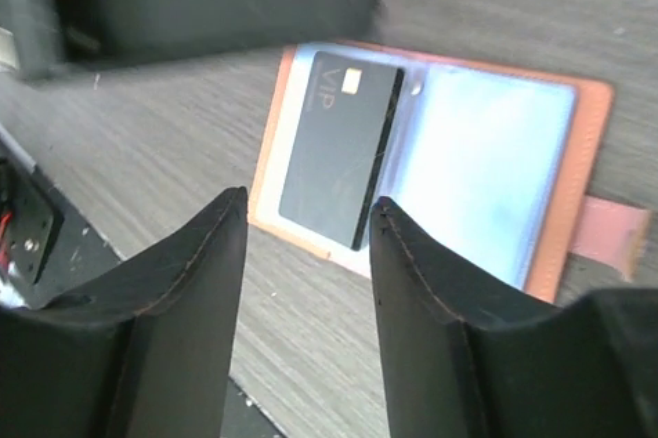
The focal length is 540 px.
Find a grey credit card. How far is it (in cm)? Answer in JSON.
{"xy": [351, 94], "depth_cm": 25.5}
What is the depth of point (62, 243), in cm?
42.4
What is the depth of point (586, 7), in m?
0.200
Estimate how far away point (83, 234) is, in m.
0.406
